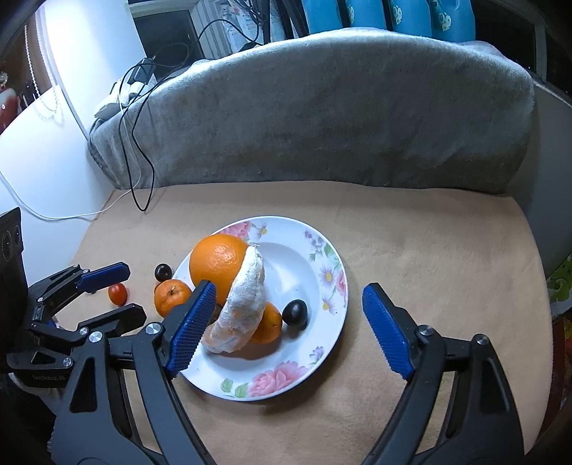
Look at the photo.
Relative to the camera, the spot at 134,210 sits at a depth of 381 mm.
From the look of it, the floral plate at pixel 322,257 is 190 mm from the camera.
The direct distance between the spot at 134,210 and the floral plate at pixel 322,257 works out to 403 mm.
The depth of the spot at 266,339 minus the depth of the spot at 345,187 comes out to -124 mm.
